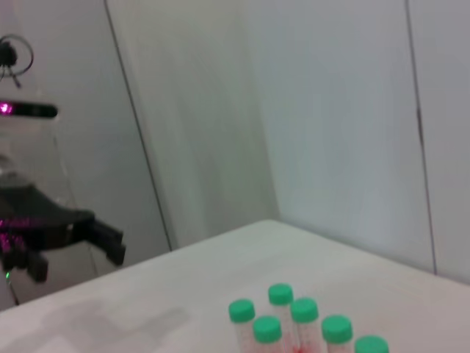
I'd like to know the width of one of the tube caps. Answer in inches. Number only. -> 0.9
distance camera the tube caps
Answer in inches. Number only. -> 15.2
